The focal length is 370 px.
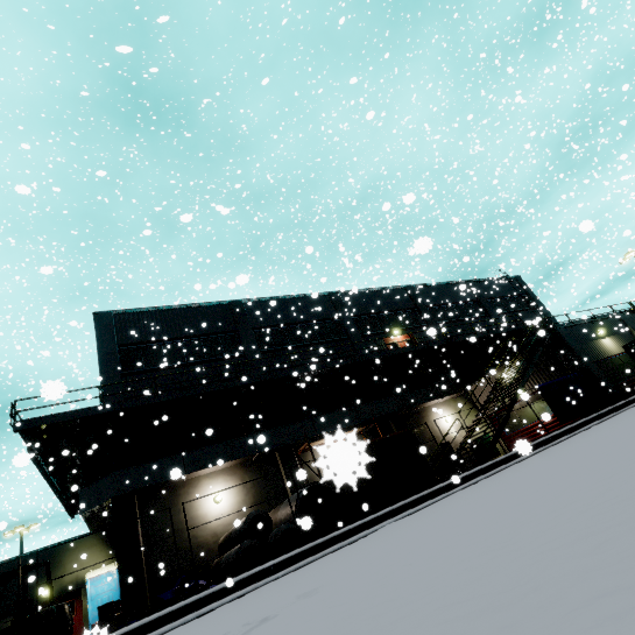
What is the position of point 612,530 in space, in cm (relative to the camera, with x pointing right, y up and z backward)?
(127, -92, -167)

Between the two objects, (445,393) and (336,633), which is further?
(445,393)

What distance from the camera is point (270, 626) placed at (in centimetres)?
280

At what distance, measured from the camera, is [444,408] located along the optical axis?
26.8m

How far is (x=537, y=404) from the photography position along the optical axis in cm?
2458

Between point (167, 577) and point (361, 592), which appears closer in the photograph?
point (361, 592)

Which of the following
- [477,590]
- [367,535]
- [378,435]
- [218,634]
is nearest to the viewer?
[477,590]

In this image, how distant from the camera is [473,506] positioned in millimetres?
4935

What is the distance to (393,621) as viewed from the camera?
5.58 feet

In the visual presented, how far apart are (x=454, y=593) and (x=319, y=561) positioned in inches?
253

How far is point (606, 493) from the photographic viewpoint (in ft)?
7.89

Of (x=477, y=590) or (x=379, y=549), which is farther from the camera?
(x=379, y=549)

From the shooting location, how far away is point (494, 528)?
2.81 metres

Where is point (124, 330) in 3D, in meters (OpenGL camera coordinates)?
(-11.31, -0.76, -21.48)

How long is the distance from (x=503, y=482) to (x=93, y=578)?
2243 centimetres

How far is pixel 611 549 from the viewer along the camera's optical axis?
4.76ft

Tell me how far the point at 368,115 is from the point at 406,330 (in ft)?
80.8

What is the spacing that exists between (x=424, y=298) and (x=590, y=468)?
30728 millimetres

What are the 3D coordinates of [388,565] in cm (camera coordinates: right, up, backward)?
(59, -207, -317)

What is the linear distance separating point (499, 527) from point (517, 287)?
41986 millimetres

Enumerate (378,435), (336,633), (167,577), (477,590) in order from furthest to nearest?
(378,435), (167,577), (336,633), (477,590)

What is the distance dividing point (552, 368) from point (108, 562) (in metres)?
27.6

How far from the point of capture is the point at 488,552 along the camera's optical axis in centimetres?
216
